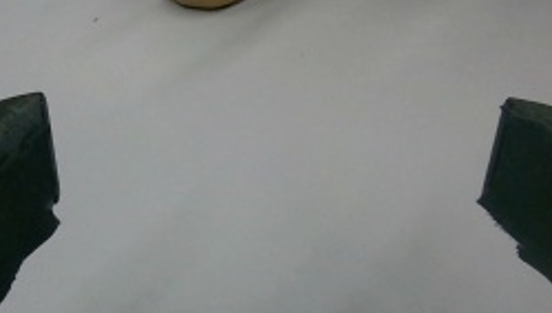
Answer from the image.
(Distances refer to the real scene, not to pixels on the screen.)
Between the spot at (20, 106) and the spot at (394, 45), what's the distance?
19.0 cm

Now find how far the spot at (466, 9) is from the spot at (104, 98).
19.1 cm

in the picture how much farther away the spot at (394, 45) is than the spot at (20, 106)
15.3 cm

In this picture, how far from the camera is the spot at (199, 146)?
20.2 cm

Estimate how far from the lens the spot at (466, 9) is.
25.1 cm

